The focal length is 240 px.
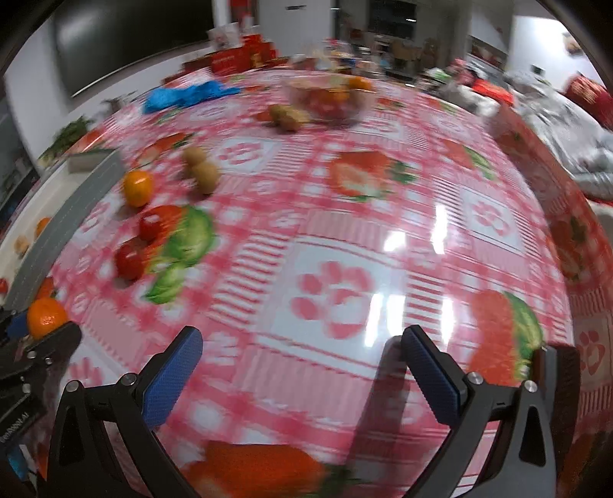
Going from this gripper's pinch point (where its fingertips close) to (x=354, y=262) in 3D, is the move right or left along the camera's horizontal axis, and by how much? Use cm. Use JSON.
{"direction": "right", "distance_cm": 3.1}

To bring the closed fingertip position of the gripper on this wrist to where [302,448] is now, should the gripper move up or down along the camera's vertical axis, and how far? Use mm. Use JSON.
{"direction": "down", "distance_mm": 48}

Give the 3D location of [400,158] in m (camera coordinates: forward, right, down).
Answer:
(0.209, 0.103, -0.106)

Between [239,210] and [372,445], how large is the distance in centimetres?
16.8

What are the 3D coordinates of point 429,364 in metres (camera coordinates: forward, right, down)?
(0.076, 0.051, 0.040)

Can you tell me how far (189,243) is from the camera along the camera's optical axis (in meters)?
0.149

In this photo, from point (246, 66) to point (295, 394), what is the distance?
2.691 meters

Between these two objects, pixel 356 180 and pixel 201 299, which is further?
pixel 356 180

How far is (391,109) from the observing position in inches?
11.88

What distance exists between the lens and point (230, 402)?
0.094 metres

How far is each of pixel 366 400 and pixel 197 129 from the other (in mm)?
342

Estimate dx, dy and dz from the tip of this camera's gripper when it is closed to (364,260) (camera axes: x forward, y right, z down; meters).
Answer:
(0.010, 0.038, -0.037)

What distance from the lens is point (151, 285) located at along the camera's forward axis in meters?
0.130

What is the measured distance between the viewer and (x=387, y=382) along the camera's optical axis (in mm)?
99

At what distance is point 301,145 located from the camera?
21.9cm

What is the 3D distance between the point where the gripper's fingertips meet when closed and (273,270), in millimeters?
36

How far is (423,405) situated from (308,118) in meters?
0.303

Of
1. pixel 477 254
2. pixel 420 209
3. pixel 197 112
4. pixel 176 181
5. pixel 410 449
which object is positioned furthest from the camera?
pixel 197 112

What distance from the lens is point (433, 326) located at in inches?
4.48

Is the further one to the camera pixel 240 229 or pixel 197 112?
pixel 197 112

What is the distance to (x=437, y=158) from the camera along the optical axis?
0.711ft

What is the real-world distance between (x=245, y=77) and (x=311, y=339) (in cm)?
61.8

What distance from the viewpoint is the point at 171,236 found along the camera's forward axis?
15.3 centimetres

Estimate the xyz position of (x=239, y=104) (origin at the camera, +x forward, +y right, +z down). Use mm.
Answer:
(313, -99, -257)

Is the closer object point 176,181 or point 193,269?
point 193,269

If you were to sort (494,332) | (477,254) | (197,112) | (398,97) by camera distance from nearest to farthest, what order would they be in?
1. (494,332)
2. (477,254)
3. (197,112)
4. (398,97)

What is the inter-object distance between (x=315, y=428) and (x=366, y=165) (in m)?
0.205
